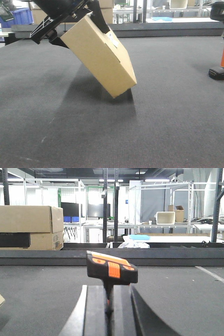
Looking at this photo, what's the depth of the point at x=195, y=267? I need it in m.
0.955
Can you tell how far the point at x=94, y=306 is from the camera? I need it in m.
0.097
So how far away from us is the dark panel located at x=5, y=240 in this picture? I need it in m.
1.003
